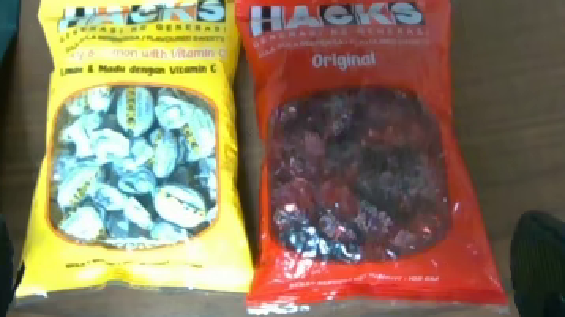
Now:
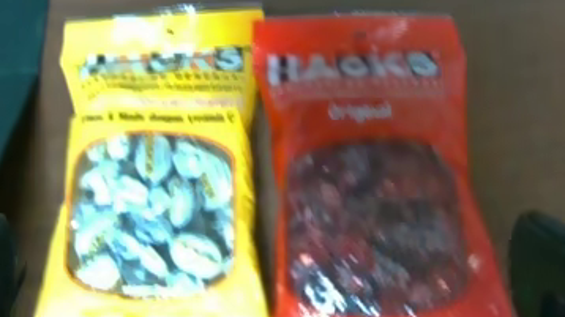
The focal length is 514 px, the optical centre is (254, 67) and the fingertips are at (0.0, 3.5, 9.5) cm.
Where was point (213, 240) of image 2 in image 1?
[197, 190]
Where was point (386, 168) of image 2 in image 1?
[369, 116]
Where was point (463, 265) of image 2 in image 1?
[444, 210]
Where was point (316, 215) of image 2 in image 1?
[299, 163]
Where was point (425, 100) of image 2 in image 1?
[409, 48]
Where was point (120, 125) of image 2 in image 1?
[100, 77]
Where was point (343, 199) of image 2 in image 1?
[326, 147]
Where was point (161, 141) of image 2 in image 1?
[143, 92]
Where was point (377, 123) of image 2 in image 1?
[361, 72]
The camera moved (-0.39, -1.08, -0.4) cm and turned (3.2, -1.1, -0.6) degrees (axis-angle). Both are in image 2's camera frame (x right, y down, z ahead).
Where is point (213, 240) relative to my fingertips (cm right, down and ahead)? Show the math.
Same point in image 1: (197, 190)
Lens distortion: small
Without the rotation = (197, 190) rotated by (-3.2, 1.1, 0.6) degrees = (205, 220)
Disparity in y = 220 - 240 = -20 px
Pixels from centre = 220 - 67 = 153 px
Depth = (focal length × move down - pixels from centre × move ahead) / disparity = (514 × (-1.08) - 153 × (-0.4)) / (-20) = (-555.12 - (-61.2)) / (-20) = -493.92 / (-20) = 24.7 cm
Right of the camera = (x - centre x) × depth / focal length = (213 - 254) × 24.7 / 514 = -2.0 cm
Down from the camera = (y - centre y) × depth / focal length = (240 - 67) × 24.7 / 514 = 8.3 cm
Offset = (right, down, depth) - fingertips = (-2.0, 8.3, 24.7) - (0.0, 3.5, 9.5) = (-2.0, 4.8, 15.2) cm
Between the fingers? no
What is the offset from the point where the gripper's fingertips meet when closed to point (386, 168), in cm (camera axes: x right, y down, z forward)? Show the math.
Same point in image 1: (369, 116)
Lens distortion: small
Without the rotation = (369, 116) rotated by (-3.2, 1.1, 0.6) degrees = (380, 147)
Disparity in y = 147 - 168 = -21 px
Pixels from centre = 147 - 67 = 80 px
Depth = (focal length × move down - pixels from centre × move ahead) / disparity = (514 × (-1.08) - 80 × (-0.4)) / (-21) = (-555.12 - (-32)) / (-21) = -523.12 / (-21) = 24.9 cm
Right of the camera = (x - centre x) × depth / focal length = (386 - 254) × 24.9 / 514 = 6.4 cm
Down from the camera = (y - centre y) × depth / focal length = (168 - 67) × 24.9 / 514 = 4.9 cm
Offset = (right, down, depth) - fingertips = (6.4, 4.9, 24.9) - (0.0, 3.5, 9.5) = (6.4, 1.4, 15.4) cm
Between the fingers? no
